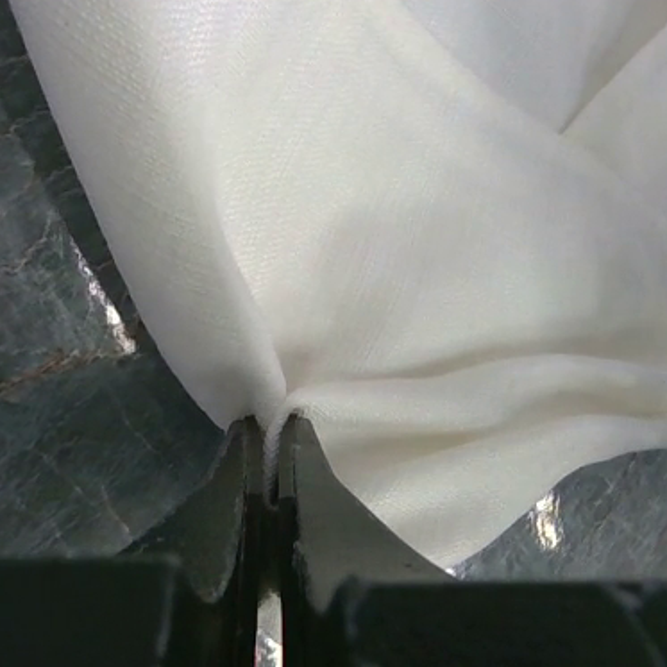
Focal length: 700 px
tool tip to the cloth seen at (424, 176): 7 cm
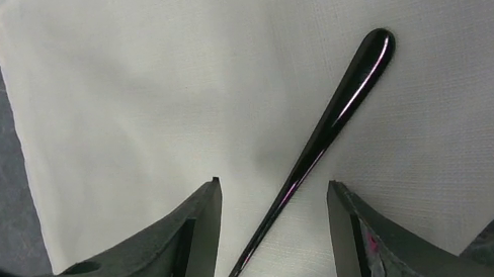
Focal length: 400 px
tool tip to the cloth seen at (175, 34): 9 cm
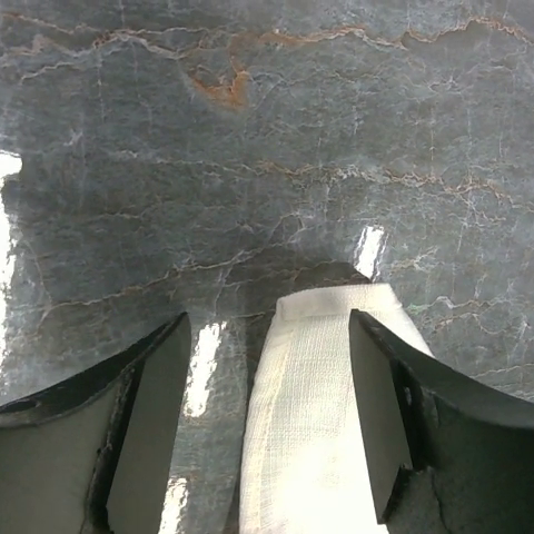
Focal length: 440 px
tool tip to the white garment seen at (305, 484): 10 cm
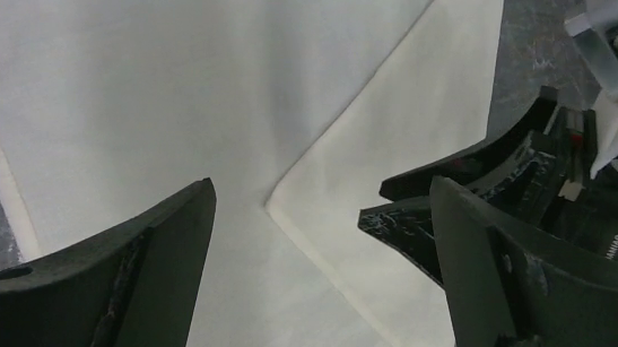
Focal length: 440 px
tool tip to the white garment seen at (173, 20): 20 cm
